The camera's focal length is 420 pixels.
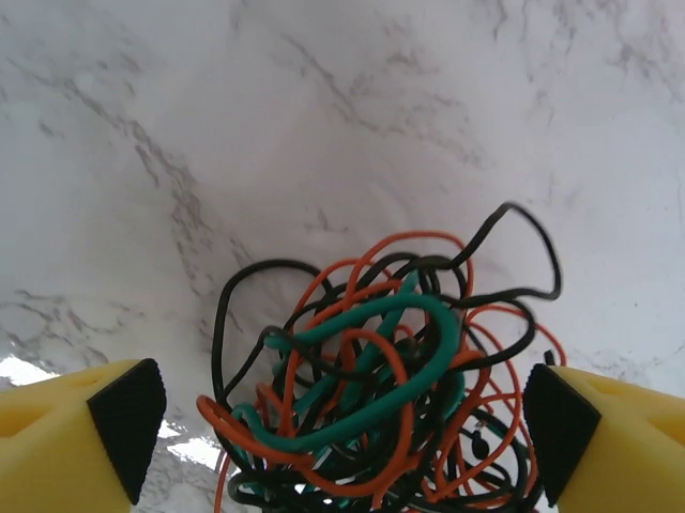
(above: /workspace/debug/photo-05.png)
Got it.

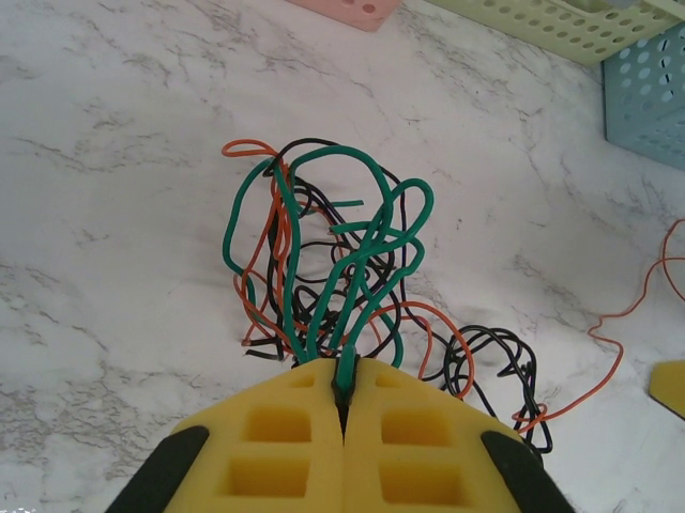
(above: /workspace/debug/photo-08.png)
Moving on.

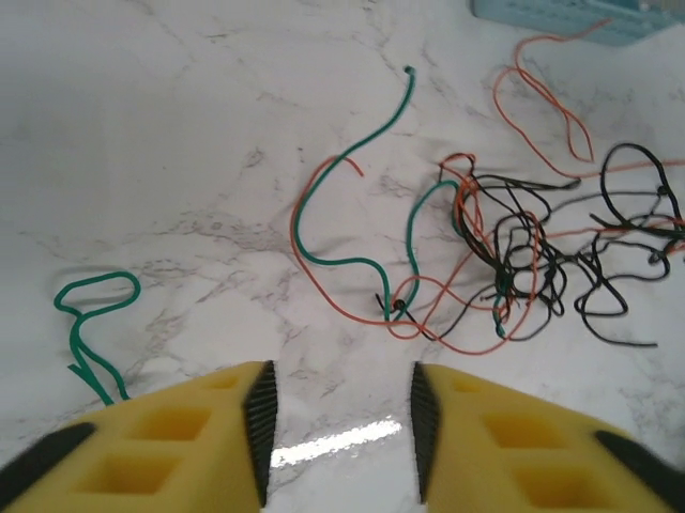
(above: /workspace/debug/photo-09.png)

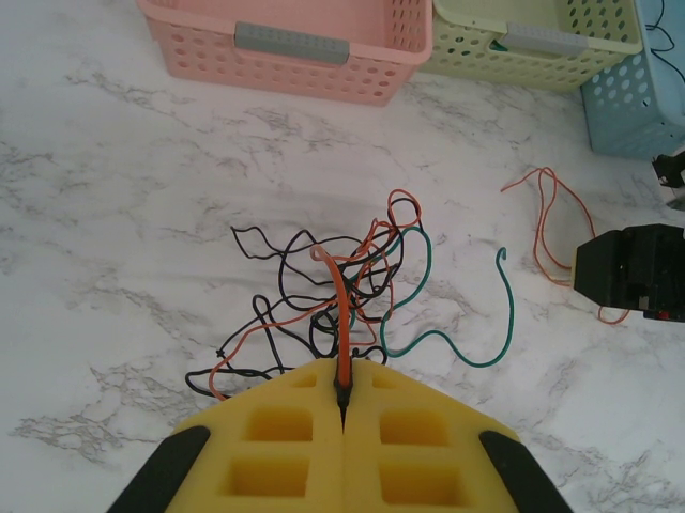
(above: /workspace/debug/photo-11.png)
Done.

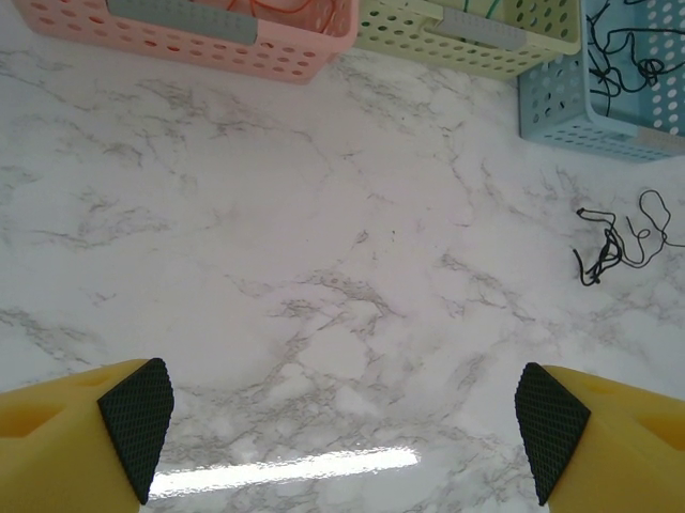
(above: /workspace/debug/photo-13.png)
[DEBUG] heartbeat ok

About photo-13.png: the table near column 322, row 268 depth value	33.7 cm
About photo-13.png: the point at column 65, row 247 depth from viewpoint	27.2 cm
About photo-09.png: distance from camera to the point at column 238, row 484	7.0 cm
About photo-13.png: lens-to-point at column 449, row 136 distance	39.6 cm
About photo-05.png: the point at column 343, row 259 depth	14.0 cm
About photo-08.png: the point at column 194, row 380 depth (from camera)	21.6 cm
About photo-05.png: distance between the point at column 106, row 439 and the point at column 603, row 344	19.1 cm
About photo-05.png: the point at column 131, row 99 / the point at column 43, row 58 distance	2.3 cm
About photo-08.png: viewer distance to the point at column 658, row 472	33.0 cm
